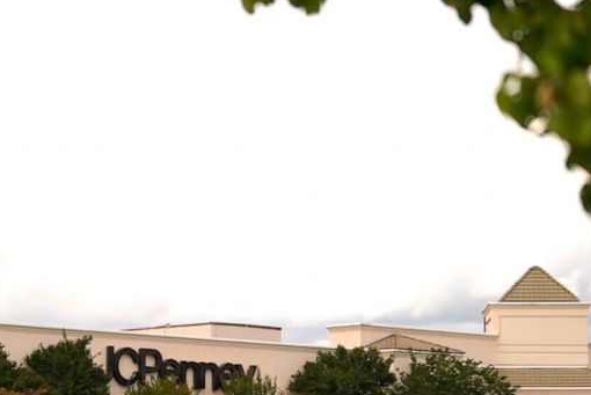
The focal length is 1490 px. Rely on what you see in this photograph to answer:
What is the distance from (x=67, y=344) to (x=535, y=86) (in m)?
71.0

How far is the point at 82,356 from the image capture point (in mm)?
73931

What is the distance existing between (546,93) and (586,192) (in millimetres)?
610

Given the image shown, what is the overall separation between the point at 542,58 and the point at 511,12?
850mm

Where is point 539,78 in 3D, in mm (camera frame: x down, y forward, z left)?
(-331, 4181, -677)

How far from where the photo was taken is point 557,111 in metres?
4.04

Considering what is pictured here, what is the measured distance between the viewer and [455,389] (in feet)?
259

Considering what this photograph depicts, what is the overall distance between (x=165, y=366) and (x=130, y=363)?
1.90 meters

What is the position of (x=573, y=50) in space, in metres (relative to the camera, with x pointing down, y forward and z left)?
(-0.41, 4.18, -0.77)

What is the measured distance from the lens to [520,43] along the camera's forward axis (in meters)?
4.81

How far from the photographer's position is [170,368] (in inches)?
3132

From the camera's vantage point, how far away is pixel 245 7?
6307mm

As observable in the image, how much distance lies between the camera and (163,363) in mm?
79419

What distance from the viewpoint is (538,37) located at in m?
4.65

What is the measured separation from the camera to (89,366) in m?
73.6

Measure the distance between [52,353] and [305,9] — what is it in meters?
68.3

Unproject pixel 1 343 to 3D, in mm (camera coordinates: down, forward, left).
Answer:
(7287, 73986, 14660)

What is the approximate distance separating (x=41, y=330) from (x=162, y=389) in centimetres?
704
